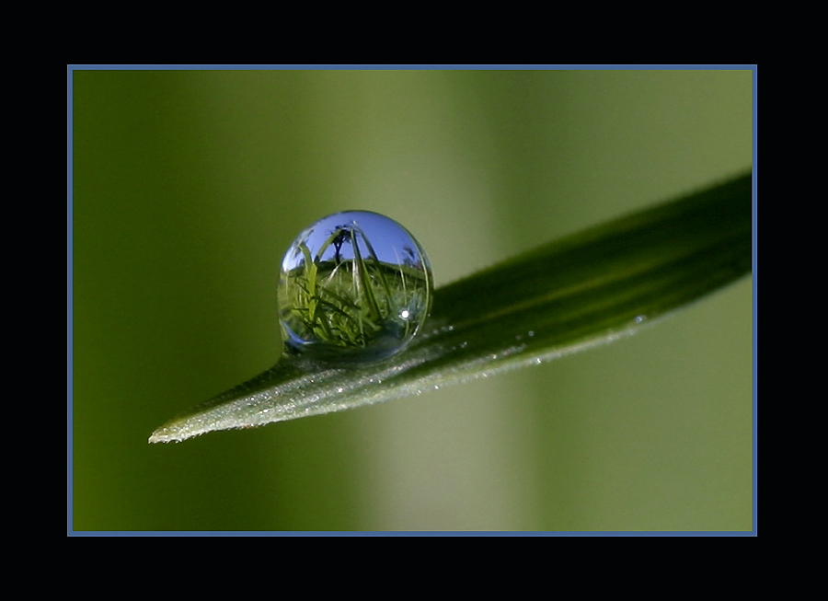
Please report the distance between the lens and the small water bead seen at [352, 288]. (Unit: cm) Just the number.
2
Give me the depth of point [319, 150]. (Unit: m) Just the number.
0.03
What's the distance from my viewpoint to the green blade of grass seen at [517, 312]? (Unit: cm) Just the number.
2
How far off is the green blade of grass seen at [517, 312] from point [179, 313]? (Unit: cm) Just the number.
1
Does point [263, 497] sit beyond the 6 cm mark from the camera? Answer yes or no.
No
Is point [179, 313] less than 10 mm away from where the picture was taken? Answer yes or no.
No
